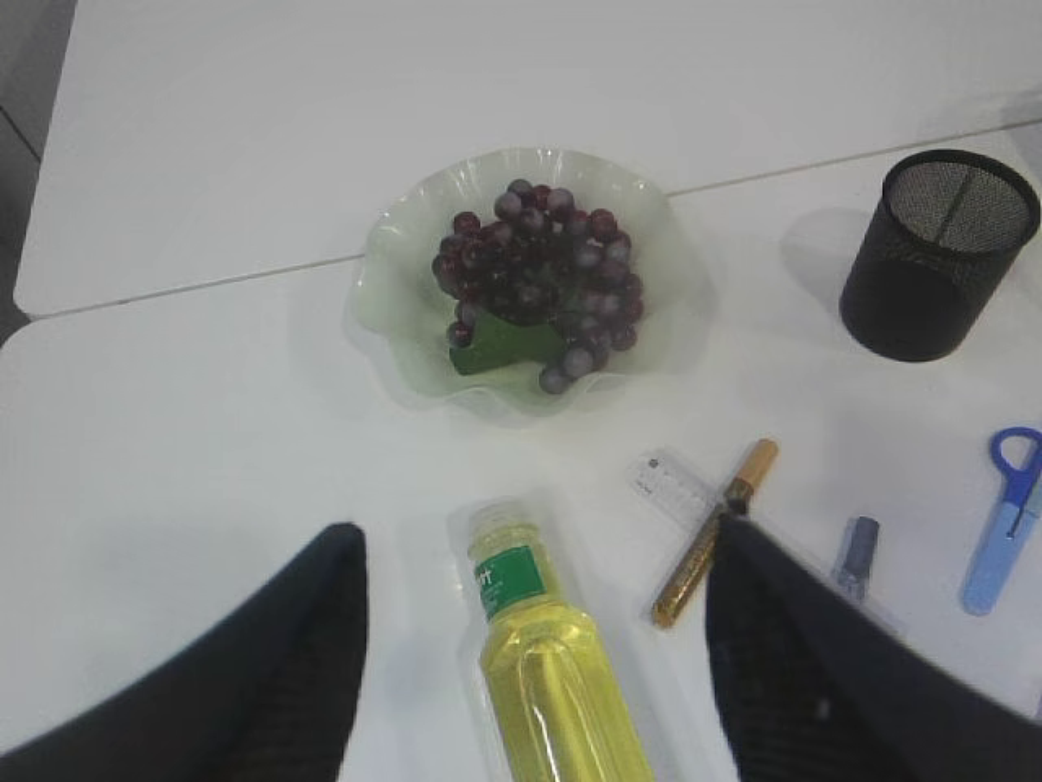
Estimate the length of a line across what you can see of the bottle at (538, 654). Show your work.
True size ≈ 5.8 cm
Edges: (483, 676), (597, 633)
Size in pixels = √((597 - 483)² + (676 - 633)²) = 122 px
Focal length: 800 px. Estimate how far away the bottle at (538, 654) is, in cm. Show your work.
Distance = focal length · true size / size in pixels = 800 · 5.8 / 122 = 38.0 cm
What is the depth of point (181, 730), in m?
0.068
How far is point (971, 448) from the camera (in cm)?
47.5
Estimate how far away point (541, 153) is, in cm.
56.7
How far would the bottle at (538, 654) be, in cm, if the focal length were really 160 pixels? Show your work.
Distance = focal length · true size / size in pixels = 160 · 5.8 / 122 = 7.6 cm
